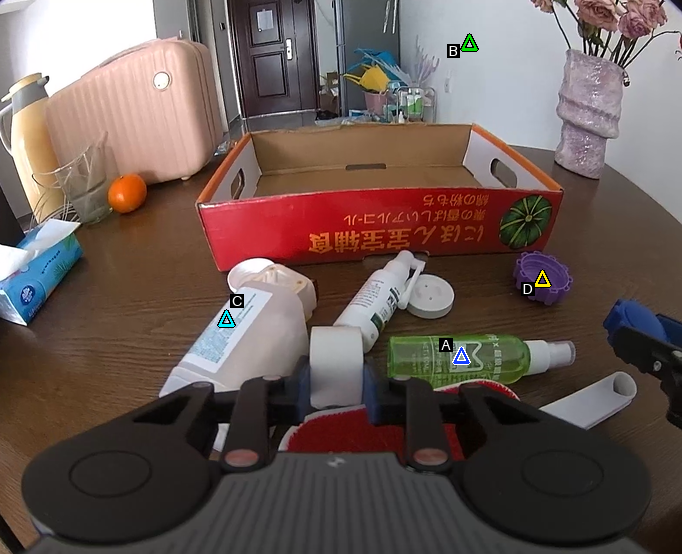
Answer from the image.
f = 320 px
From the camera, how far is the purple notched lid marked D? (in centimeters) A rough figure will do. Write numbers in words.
Twenty-four centimetres.
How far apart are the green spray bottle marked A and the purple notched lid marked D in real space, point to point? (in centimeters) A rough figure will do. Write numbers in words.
Thirteen centimetres.
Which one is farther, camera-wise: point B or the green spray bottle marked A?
Point B.
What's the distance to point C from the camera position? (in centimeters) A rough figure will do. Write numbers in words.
Fifteen centimetres.
